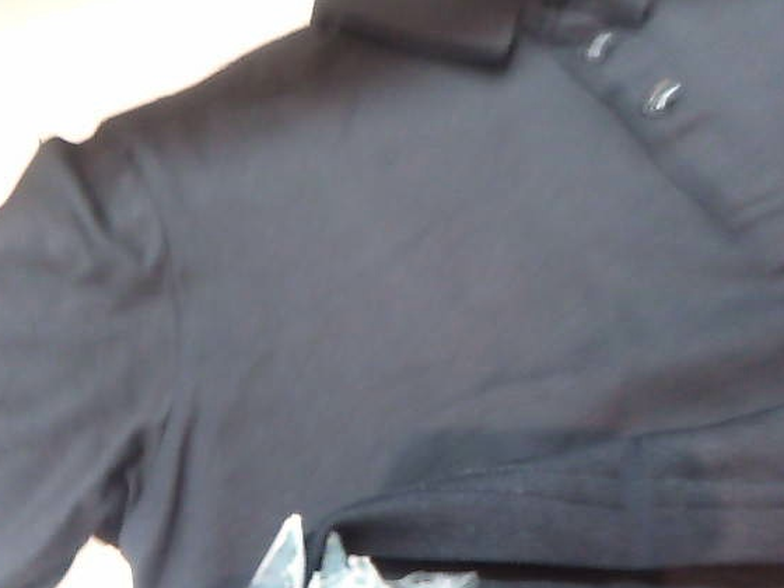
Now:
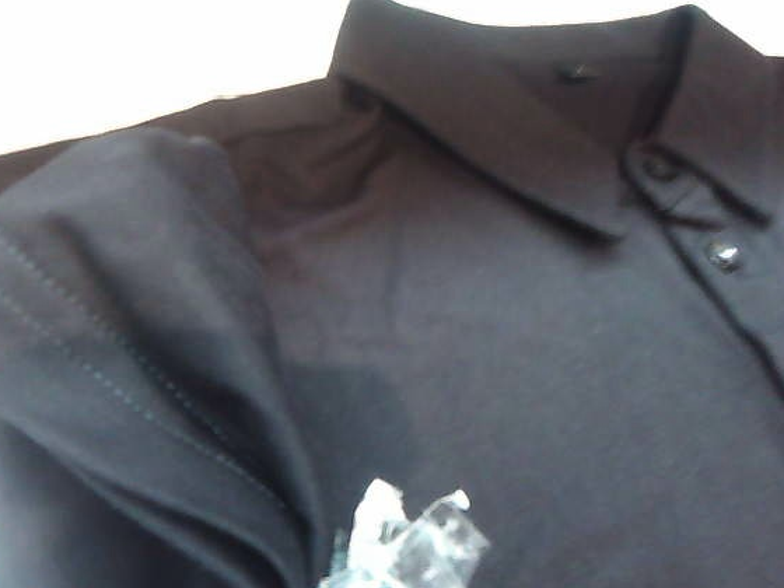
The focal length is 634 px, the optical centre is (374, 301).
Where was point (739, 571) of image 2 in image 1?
[572, 228]
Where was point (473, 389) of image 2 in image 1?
[392, 161]
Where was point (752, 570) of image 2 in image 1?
[583, 226]
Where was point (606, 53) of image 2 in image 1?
out of view
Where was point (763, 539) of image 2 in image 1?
[596, 210]
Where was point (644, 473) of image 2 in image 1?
[507, 186]
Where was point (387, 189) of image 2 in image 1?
[343, 69]
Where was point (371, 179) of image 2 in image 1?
[333, 66]
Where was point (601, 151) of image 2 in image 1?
[500, 8]
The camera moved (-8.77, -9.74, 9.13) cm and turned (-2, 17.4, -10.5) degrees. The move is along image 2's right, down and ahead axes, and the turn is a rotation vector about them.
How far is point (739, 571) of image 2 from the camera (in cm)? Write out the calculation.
In image 1: (572, 228)
Lens distortion: small
Corrected for the turn = (572, 228) rotated by (2, -17.4, 10.5) degrees = (386, 228)
Shift in x = 386 − 739 = -353 px
Pixels from centre = 386 − 374 = 12 px
Depth = (focal length × move right − pixels from centre × move ahead) ÷ shift = (634 × (-8.77) − 12 × 9.13) ÷ (-353) = (-5560.18 − 109.56) ÷ (-353) = -5669.74 ÷ (-353) = 16.1 cm
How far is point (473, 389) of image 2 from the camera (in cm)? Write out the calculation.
In image 1: (392, 161)
Lens distortion: small
Corrected for the turn = (392, 161) rotated by (2, -17.4, 10.5) degrees = (224, 120)
Shift in y = 120 − 389 = -269 px
Pixels from centre = 120 − 301 = -181 px
Depth = (focal length × move down − pixels from centre × move ahead) ÷ shift = (634 × (-9.74) − (-181) × 9.13) ÷ (-269) = (-6175.16 − (-1652.53)) ÷ (-269) = -4522.63 ÷ (-269) = 16.8 cm
